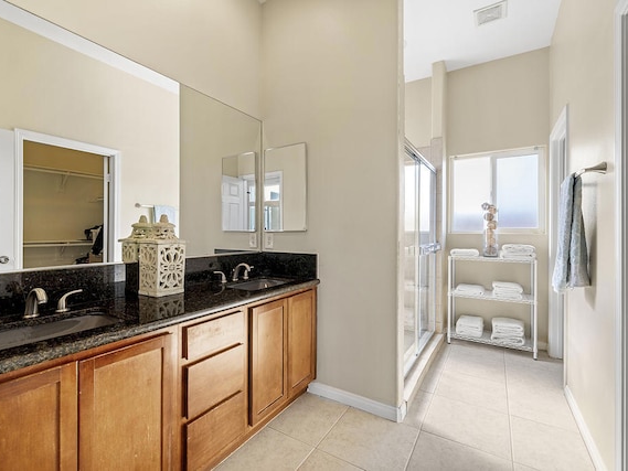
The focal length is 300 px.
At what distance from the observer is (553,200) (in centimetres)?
284

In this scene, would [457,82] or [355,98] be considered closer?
[355,98]

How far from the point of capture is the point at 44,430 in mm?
921

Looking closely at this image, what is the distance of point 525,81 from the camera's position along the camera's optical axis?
3.15m

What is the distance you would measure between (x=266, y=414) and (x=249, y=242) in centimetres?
124

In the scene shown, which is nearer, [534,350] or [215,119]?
[215,119]

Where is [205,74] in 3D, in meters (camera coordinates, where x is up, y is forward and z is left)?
(1.13, 2.11, 0.75)

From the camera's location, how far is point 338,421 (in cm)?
193

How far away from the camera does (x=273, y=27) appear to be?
2.47 m

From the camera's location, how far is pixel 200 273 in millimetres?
2110

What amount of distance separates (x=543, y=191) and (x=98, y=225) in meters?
3.88

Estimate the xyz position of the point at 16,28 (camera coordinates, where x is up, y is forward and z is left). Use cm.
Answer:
(90, 132, 128)

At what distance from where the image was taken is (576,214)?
5.63ft

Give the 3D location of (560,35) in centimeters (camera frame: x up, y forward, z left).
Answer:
(169, 251, -208)

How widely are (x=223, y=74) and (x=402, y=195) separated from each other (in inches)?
61.9

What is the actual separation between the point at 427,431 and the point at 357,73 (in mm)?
2376

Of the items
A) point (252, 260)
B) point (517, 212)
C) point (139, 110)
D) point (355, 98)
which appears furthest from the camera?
point (517, 212)

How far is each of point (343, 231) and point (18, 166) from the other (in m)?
1.72

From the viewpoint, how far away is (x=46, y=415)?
92cm

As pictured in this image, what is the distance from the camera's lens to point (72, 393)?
38.4 inches

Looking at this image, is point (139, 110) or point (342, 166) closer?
point (139, 110)

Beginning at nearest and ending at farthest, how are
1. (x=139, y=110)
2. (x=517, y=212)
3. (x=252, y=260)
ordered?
1. (x=139, y=110)
2. (x=252, y=260)
3. (x=517, y=212)

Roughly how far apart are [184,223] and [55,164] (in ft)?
2.33
